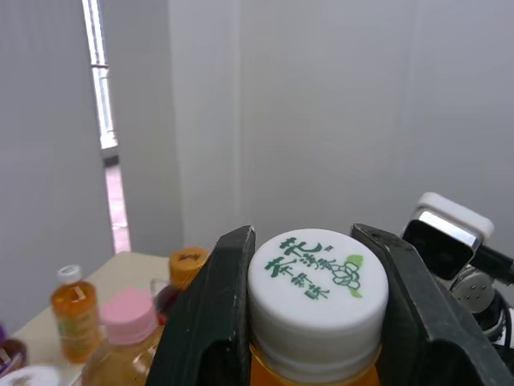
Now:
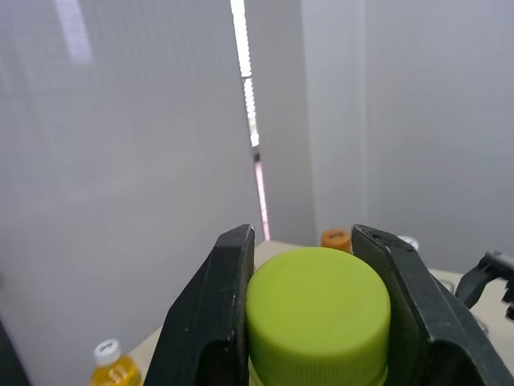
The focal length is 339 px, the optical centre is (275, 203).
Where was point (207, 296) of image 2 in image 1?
on the gripper
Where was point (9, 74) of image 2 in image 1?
out of view
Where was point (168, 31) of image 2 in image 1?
out of view
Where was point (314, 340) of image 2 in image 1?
moved
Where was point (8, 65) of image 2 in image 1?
out of view
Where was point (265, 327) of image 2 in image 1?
moved
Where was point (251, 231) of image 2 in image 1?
on the gripper
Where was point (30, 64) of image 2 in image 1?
out of view
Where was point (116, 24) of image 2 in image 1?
out of view
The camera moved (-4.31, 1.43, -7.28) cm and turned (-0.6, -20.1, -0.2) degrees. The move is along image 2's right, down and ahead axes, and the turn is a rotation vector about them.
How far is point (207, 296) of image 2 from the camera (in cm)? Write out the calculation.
In image 1: it moves with the camera, so can't triangulate
Estimated depth ≈ 6.6 cm
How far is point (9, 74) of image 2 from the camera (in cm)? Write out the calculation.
In image 1: out of view, so can't triangulate
Estimated depth ≈ 55.0 cm
